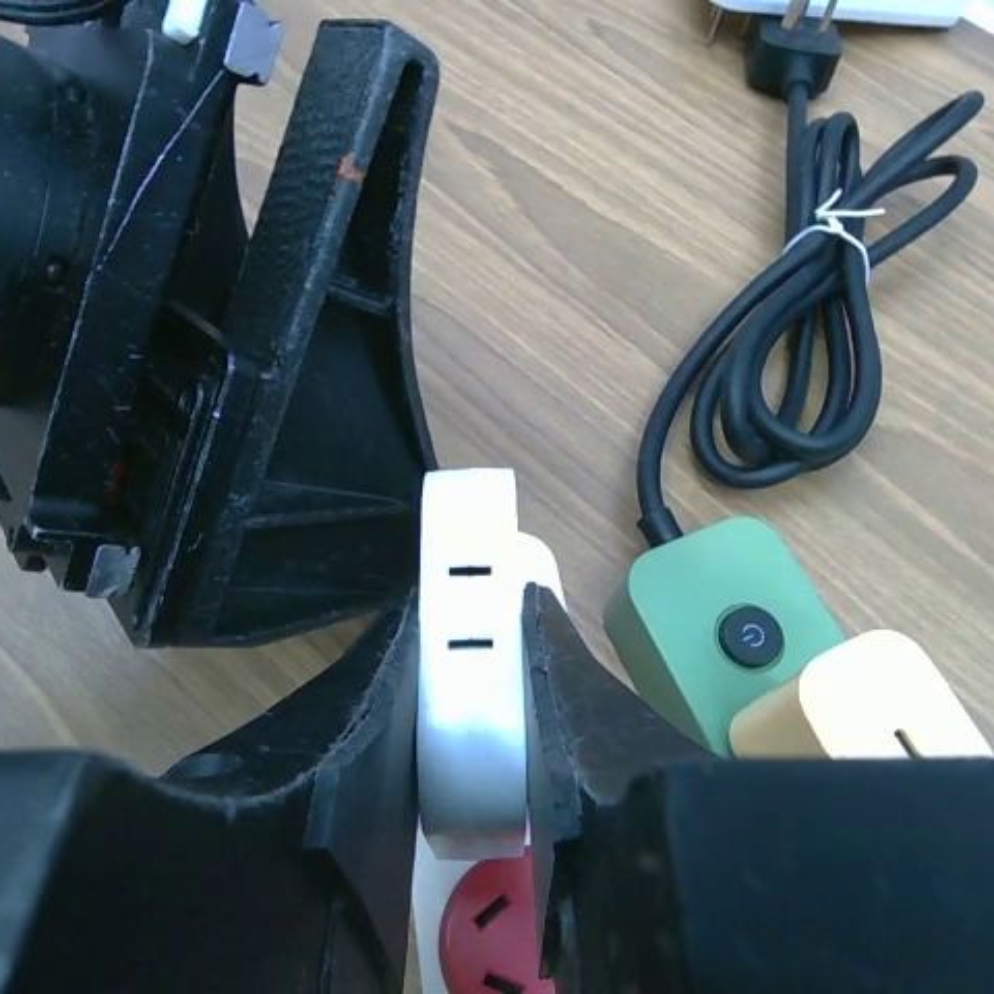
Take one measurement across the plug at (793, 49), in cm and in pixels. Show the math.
Physical size ≈ 3.7 cm
Edge pixels: (746, 49), (841, 49)
Size in the image = 841 - 746 = 95 px
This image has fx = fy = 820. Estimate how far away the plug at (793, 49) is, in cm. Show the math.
Depth = focal length · physical size / size in the image = 820 · 3.7 / 95 = 31.9 cm
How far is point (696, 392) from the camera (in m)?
0.267
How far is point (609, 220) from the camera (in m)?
0.301
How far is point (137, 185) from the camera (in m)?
0.111
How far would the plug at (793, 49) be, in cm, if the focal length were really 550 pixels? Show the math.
Depth = focal length · physical size / size in the image = 550 · 3.7 / 95 = 21.4 cm
